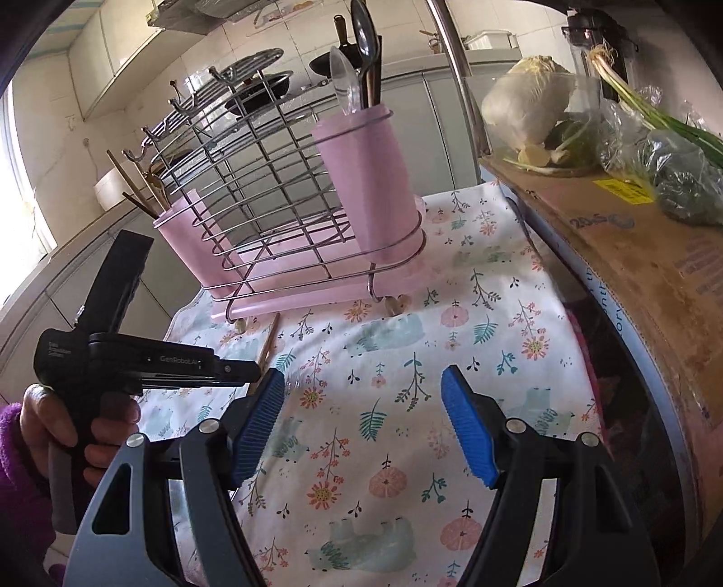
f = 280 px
Q1. Need the camera-distance difference: pixel (270, 71) minus the pink cup located at (371, 180). (in centimetres)
A1. 89.0

Q2. Point to the cloth.
A2. (406, 361)

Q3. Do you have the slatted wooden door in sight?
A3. No

